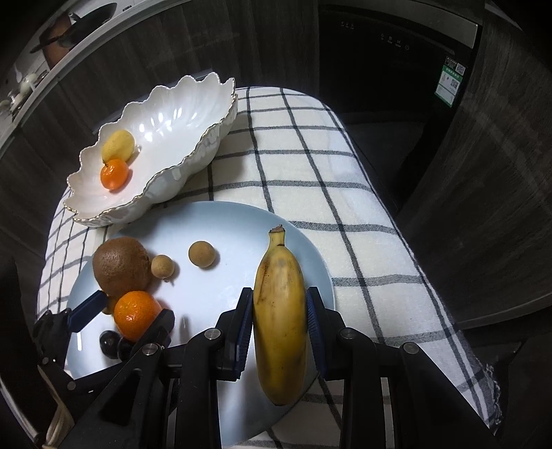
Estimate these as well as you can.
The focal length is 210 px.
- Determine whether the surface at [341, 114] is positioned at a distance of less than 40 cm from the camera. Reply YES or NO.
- NO
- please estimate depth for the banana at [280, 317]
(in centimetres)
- 9.8 cm
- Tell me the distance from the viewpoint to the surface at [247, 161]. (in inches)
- 9.5 in
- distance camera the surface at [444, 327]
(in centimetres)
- 12.4 cm
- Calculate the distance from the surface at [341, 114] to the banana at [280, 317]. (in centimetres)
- 97.2 cm
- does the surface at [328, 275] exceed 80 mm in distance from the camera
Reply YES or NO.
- YES
